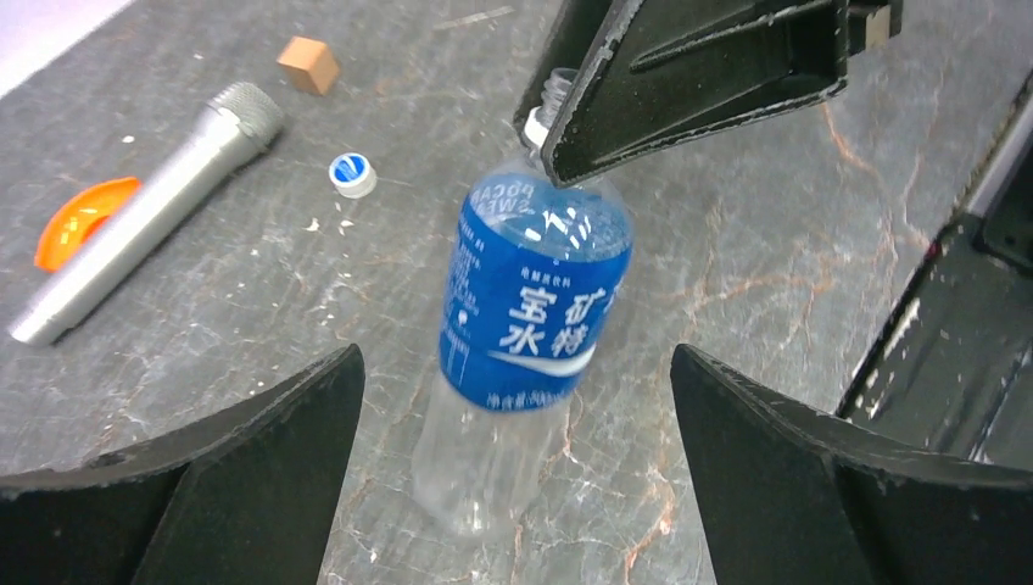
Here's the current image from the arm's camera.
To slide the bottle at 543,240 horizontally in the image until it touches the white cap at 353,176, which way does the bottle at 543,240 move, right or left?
left
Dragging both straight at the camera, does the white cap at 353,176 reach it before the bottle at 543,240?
no
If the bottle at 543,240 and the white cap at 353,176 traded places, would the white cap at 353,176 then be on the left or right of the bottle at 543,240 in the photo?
right
